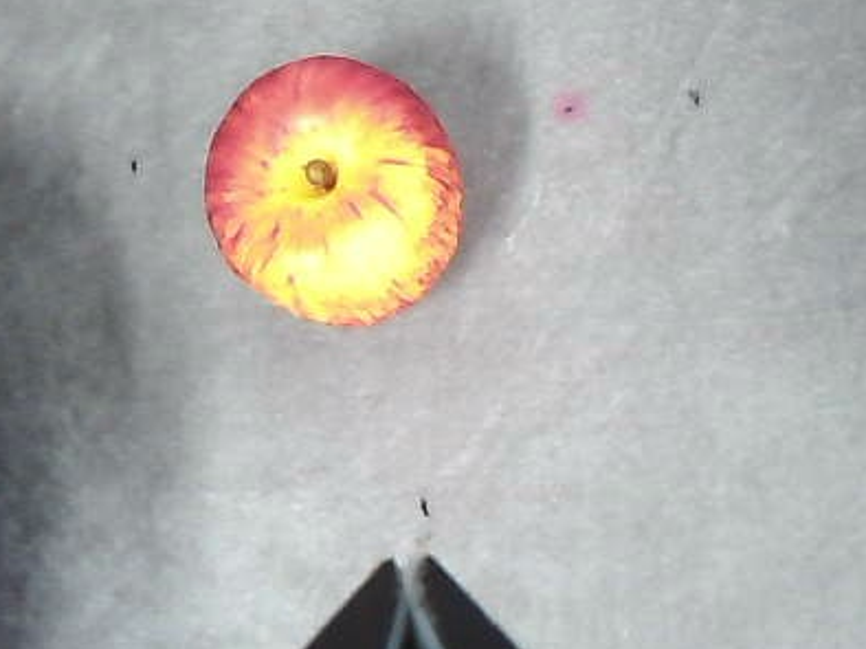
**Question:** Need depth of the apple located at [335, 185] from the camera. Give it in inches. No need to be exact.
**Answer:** 11 in

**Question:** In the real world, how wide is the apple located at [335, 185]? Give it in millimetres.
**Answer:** 73 mm

